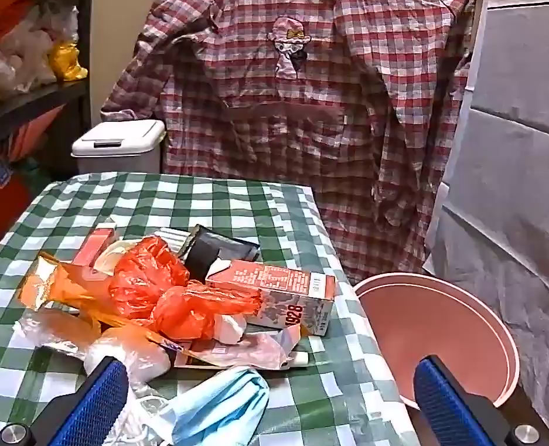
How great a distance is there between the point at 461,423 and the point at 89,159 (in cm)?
82.1

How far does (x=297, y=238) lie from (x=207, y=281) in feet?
0.633

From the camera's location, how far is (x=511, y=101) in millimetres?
452

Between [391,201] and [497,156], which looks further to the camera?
[391,201]

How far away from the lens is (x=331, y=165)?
0.839 metres

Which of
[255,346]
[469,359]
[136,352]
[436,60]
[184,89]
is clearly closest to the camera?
[136,352]

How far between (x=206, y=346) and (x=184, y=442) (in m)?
0.107

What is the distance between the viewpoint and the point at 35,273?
0.847 ft

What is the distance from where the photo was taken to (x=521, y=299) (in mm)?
419

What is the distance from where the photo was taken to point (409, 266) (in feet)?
2.454

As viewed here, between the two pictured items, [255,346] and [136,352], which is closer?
[136,352]

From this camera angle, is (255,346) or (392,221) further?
(392,221)

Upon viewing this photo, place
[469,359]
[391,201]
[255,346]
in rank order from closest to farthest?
[255,346] → [469,359] → [391,201]

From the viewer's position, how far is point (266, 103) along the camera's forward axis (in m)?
0.852

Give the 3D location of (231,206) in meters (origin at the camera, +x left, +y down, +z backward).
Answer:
(0.067, -0.027, -0.561)

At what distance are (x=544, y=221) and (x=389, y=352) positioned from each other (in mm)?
322

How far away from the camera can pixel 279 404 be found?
0.856 ft

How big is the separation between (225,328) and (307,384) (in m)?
0.086

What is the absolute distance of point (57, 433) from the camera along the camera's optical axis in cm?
6.1

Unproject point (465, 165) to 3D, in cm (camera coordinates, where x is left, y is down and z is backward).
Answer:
(-33.6, -10.7, -56.9)

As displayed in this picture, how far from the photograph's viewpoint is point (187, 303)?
284 mm

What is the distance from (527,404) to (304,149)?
0.698 meters

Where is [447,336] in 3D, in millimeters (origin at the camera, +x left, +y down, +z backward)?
(-271, 172, -496)
